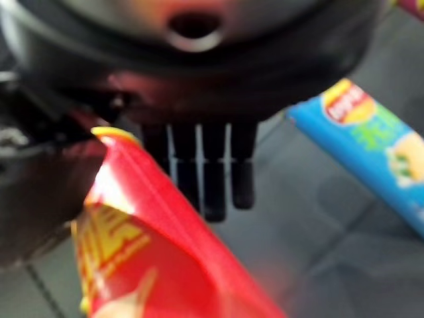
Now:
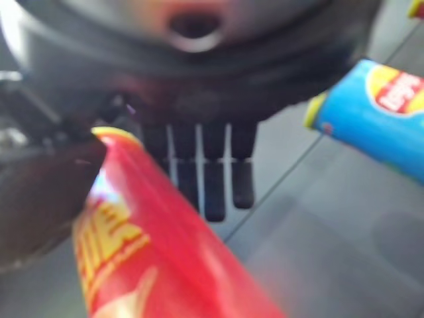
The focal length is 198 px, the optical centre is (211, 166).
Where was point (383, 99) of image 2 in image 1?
[331, 110]
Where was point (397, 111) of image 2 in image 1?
[339, 121]
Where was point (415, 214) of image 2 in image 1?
[349, 178]
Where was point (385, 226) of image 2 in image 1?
[326, 185]
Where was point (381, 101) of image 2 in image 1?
[329, 111]
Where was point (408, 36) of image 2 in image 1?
[393, 10]
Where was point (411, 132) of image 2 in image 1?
[343, 137]
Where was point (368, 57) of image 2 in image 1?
hidden
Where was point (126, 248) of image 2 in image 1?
moved
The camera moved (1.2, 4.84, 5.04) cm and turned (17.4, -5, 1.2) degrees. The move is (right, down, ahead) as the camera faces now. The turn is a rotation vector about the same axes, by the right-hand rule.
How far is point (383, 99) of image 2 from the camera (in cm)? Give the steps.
Match in image 1: (331, 110)
Lens distortion: small
With the camera's turn undone = (331, 110) rotated by (-17.4, 5, -1.2) degrees = (350, 167)
Parallax in y = 167 - 99 = 68 px
Pixels from centre = 167 - 166 = 1 px
Depth = (focal length * move down - pixels from centre * move ahead) / parallax = (198 * 4.84 - 1 * 5.04) / 68 = (958.32 - 5.04) / 68 = 953.28 / 68 = 14.0 cm
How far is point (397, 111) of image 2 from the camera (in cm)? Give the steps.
Match in image 1: (339, 121)
Lens distortion: small
With the camera's turn undone = (339, 121) rotated by (-17.4, 5, -1.2) degrees = (361, 178)
Parallax in y = 178 - 111 = 67 px
Pixels from centre = 178 - 166 = 12 px
Depth = (focal length * move down - pixels from centre * move ahead) / parallax = (198 * 4.84 - 12 * 5.04) / 67 = (958.32 - 60.48) / 67 = 897.84 / 67 = 13.4 cm
